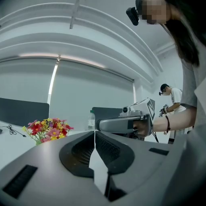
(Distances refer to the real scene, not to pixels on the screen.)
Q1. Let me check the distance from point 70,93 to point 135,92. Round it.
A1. Approximately 150 cm.

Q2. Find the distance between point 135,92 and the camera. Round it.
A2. Point 135,92 sits about 150 cm away.

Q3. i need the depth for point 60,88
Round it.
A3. 68 cm.

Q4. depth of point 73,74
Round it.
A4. It's roughly 79 cm from the lens.

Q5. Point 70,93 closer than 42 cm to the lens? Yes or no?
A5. no

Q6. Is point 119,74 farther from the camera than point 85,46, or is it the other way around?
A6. Point 119,74, by depth.

